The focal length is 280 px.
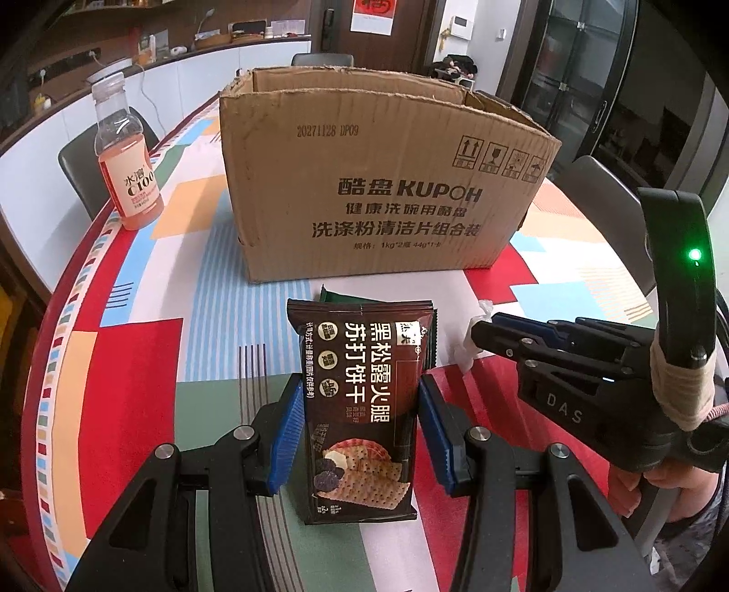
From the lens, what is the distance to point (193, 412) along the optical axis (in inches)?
6.07

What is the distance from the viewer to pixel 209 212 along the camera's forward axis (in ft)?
0.899

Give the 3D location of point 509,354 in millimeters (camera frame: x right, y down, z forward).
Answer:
(87, 26, 147)

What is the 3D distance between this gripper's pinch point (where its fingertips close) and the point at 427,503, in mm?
95

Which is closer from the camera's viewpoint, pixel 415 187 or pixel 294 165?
pixel 294 165

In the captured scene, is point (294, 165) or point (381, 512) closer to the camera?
point (381, 512)

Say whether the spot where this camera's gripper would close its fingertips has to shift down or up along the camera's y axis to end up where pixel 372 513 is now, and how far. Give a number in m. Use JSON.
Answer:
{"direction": "down", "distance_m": 0.060}

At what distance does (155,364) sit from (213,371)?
52 mm

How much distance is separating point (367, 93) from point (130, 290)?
0.844 feet

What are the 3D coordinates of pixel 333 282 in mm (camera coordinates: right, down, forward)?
(-23, -23, 231)

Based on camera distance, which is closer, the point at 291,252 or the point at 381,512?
the point at 381,512

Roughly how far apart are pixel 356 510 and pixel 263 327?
0.142 metres

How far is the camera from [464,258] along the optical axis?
0.796 feet

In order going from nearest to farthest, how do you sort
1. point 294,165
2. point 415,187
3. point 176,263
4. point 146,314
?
point 294,165 → point 415,187 → point 146,314 → point 176,263

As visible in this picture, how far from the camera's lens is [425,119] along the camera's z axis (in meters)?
0.128

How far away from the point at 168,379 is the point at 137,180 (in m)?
0.229

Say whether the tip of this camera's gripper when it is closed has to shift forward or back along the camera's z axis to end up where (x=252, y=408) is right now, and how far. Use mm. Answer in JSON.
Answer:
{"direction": "forward", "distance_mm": 33}

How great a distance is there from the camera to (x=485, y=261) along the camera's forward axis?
0.252 m

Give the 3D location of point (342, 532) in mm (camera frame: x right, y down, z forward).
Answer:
(-11, 130, 125)

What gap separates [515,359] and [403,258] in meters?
0.123

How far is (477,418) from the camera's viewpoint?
17.6cm

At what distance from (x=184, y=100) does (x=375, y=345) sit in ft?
7.133

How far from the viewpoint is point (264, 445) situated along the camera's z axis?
7.2 centimetres

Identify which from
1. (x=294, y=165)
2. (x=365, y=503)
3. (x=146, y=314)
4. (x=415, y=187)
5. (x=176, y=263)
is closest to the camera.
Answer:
(x=365, y=503)

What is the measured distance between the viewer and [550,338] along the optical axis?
147 mm

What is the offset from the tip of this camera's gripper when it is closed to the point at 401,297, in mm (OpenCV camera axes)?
(33, -45, 100)

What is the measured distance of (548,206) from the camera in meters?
0.402
